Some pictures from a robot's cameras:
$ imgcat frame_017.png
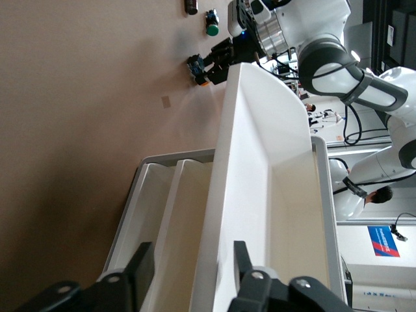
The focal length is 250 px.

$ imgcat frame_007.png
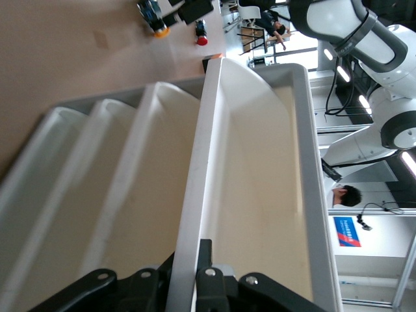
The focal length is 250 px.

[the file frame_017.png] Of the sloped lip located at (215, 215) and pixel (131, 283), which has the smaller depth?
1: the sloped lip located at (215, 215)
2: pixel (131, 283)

2

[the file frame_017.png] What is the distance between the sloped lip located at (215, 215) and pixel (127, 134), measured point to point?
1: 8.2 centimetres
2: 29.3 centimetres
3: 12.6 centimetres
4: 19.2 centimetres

2

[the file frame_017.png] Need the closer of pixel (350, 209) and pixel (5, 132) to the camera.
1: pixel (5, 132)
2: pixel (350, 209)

1

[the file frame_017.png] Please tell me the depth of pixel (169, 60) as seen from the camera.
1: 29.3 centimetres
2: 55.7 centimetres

2

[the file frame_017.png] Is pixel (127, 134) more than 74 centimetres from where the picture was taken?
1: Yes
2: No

2

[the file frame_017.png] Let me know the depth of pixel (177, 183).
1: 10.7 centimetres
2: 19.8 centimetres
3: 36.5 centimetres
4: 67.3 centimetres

3

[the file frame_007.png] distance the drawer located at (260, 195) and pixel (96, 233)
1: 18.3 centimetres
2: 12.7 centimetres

2

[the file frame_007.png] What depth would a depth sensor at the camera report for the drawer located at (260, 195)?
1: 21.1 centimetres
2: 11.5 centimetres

1

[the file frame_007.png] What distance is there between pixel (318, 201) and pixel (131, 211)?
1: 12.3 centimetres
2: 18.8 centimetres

1

